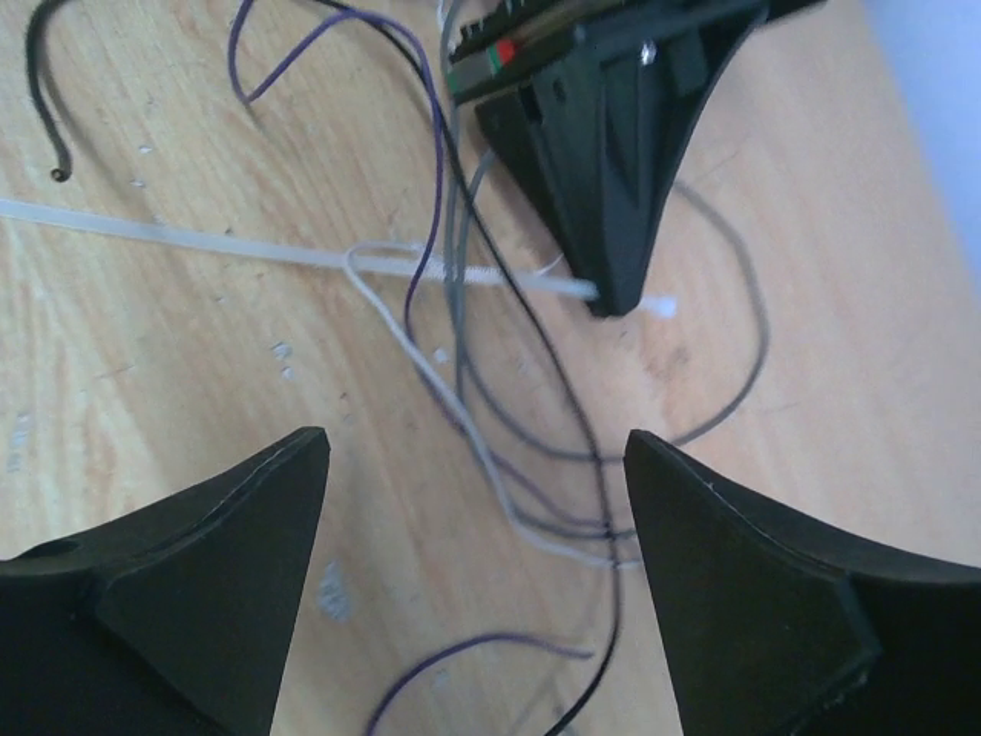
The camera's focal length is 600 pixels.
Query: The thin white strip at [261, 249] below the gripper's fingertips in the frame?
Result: No.
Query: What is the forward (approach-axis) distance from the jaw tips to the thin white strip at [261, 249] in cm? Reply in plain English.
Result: Measured along the approach axis, the fingertips are short of the thin white strip at [261, 249] by 6.8 cm.
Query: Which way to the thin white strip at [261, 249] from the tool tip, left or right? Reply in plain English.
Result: For alignment with the thin white strip at [261, 249], the direction of travel is left.
